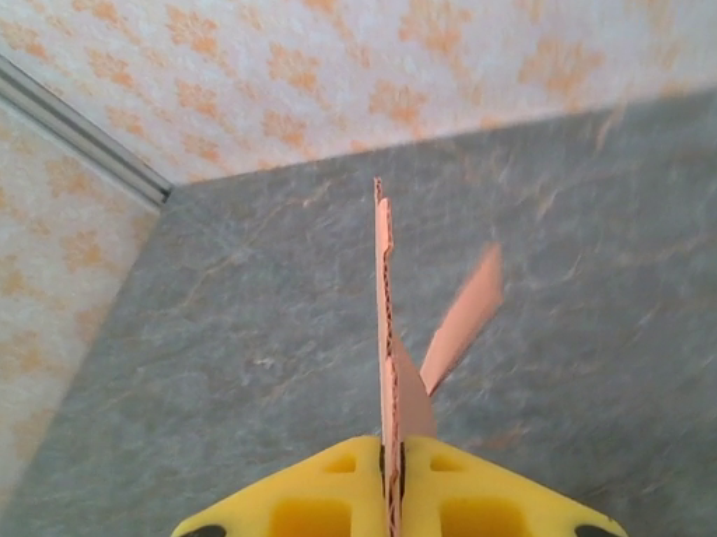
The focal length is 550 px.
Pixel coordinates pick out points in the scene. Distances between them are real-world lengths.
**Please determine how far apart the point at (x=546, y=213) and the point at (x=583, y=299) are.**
About 7.4 centimeters.

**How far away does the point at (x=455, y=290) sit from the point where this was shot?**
The point at (x=455, y=290) sits about 38.2 centimeters away.

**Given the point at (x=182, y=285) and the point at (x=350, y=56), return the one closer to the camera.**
The point at (x=350, y=56), it seems.

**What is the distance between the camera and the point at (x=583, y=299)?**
Depth: 32.3 centimeters.

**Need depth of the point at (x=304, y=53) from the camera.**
Roughly 45.7 centimeters.

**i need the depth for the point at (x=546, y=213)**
I'd estimate 36.9 centimeters.

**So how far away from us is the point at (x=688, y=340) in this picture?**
Looks like 27.7 centimeters.

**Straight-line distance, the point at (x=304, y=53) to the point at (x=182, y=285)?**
Just about 27.7 centimeters.

